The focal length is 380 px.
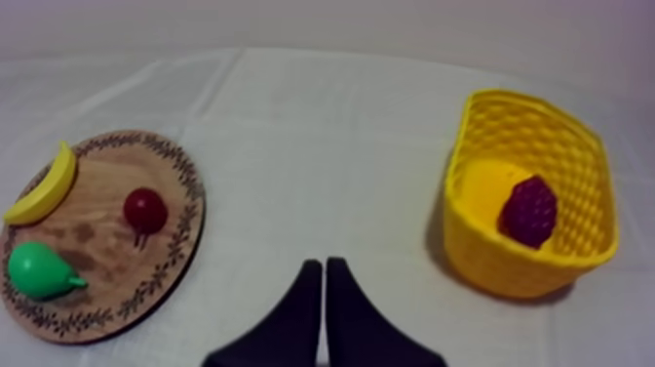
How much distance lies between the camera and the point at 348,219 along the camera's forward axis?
0.400m

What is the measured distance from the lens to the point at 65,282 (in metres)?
0.312

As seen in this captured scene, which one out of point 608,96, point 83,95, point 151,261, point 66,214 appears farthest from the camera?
point 608,96

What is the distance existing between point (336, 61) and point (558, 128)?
0.355 m

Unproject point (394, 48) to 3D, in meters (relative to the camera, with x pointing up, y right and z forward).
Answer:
(0.227, 0.093, 0.597)

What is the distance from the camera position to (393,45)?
594 mm

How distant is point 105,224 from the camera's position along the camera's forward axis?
0.379m

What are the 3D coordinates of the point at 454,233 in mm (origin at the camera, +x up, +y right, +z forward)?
(-42, 100, 315)

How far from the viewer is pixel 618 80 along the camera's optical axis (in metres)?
0.556

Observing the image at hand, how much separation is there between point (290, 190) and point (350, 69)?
0.828 feet

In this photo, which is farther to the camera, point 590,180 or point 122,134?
point 122,134

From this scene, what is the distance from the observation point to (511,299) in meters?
0.342

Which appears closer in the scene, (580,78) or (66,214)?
(66,214)

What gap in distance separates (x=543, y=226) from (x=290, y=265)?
26.0cm

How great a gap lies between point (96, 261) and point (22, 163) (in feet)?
0.877

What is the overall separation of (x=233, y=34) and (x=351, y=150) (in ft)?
1.079

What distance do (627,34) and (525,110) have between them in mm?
355

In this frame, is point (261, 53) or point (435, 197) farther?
point (261, 53)

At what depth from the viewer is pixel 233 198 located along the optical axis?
41.3 cm

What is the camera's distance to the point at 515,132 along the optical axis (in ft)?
1.378

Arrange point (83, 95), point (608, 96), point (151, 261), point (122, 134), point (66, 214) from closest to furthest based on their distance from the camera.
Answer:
point (151, 261) < point (66, 214) < point (122, 134) < point (83, 95) < point (608, 96)

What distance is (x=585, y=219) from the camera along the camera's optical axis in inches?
13.29

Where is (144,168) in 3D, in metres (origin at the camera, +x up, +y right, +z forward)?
(0.021, -0.243, 0.432)
